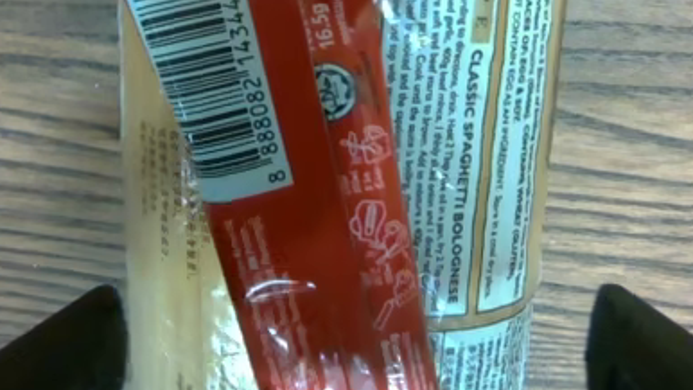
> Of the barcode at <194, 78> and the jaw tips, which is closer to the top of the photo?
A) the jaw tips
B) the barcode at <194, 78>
B
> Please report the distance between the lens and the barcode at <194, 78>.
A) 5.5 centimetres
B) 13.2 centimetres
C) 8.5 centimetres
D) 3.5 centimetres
C
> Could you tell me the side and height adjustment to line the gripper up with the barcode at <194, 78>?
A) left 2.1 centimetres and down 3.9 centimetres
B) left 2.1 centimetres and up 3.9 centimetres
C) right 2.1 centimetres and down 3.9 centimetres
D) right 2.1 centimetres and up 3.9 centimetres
B
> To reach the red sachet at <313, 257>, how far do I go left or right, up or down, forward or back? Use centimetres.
left 0.5 centimetres, up 1.2 centimetres and forward 0.1 centimetres
